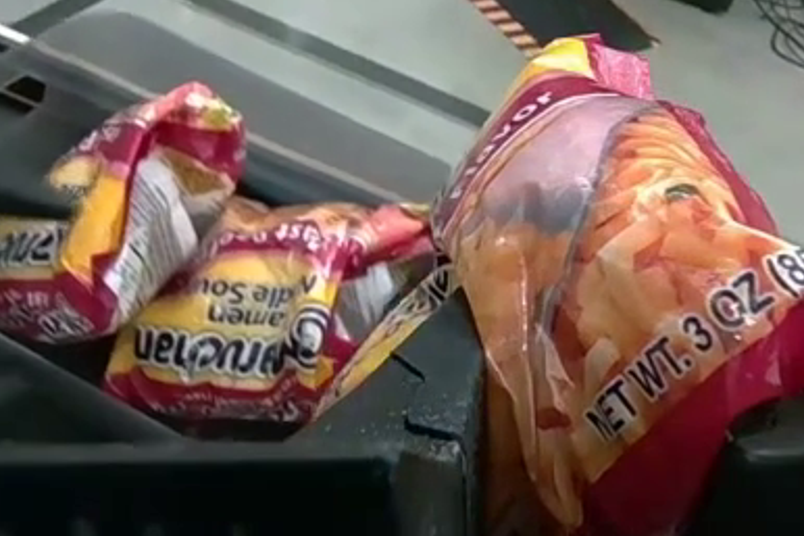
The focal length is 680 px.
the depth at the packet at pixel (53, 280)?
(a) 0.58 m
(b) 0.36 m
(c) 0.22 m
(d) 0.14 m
(c)
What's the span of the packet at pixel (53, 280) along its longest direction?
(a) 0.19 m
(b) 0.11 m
(b)
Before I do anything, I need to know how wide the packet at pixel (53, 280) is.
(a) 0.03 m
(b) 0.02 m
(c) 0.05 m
(c)
